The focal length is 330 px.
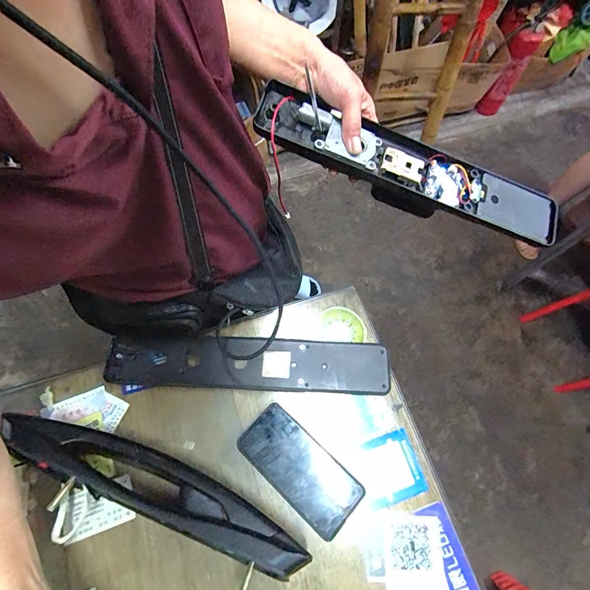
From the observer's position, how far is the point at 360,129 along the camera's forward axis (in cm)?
40.4

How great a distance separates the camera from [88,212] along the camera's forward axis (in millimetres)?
212

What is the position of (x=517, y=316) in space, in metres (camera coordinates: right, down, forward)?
(0.959, 0.095, 1.443)

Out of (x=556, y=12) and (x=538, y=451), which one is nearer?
(x=538, y=451)

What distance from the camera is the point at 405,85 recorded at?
168.6cm

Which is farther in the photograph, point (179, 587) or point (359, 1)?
point (359, 1)

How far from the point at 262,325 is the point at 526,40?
2.246 meters

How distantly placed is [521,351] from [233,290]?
54.33 inches

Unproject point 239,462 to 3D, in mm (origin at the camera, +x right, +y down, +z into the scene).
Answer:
(-75, 225, 450)

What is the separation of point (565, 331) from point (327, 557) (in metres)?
1.597

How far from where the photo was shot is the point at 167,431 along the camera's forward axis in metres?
0.465

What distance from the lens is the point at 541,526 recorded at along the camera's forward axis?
3.796ft

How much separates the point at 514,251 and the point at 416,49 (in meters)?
1.095

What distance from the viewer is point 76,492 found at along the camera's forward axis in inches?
17.21

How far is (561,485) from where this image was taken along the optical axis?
1.226m

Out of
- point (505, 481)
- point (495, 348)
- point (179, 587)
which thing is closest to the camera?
point (179, 587)

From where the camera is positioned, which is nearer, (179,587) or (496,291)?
(179,587)

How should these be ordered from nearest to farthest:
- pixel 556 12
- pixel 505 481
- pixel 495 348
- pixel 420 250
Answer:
pixel 505 481 → pixel 495 348 → pixel 420 250 → pixel 556 12

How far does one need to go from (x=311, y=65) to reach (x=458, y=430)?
123.0 centimetres

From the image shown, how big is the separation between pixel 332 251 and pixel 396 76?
0.989m

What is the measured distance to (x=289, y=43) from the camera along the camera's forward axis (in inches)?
15.44

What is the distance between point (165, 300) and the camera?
17.09 inches

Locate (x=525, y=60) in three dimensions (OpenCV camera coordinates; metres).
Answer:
(1.201, -1.219, 1.742)
